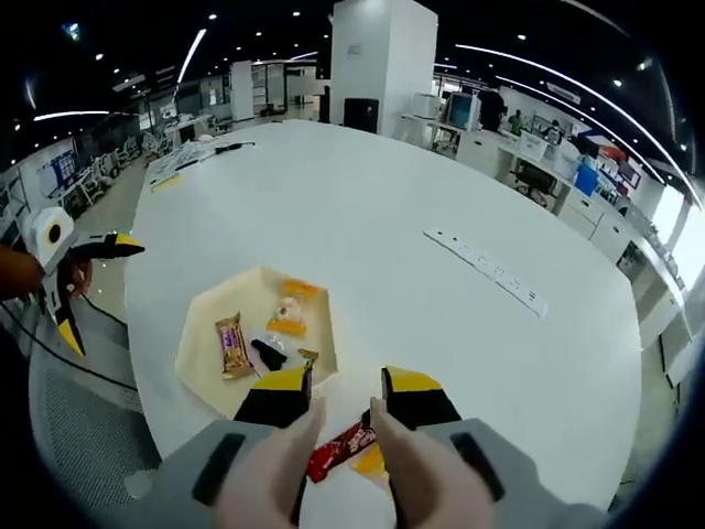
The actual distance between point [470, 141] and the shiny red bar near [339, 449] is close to 93.5 inches.
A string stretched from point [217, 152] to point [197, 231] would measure 27.7 inches.
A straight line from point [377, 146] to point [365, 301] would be 33.1 inches long.
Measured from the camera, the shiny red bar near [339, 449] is 6.9 inches away.
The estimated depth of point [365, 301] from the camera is 12.7 inches.
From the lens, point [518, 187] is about 96.1 inches away.
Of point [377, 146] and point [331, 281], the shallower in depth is point [331, 281].
